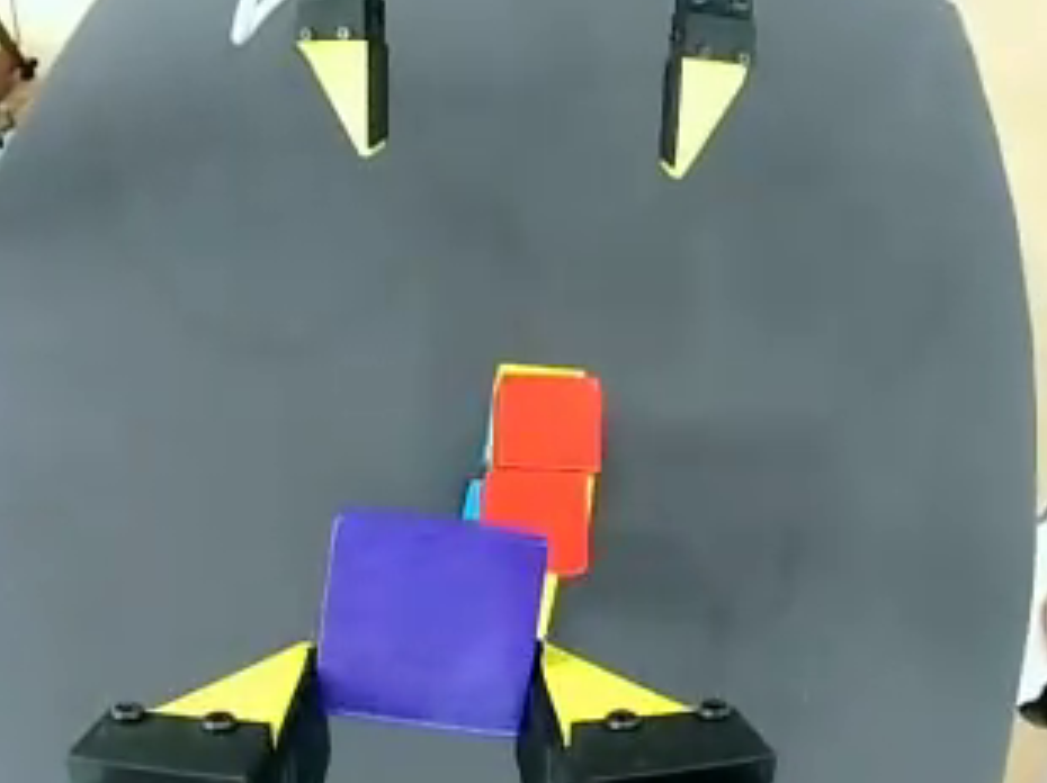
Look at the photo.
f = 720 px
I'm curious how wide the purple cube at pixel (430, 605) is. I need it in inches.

around 1.1 in

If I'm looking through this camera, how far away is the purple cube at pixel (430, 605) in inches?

around 3.7 in

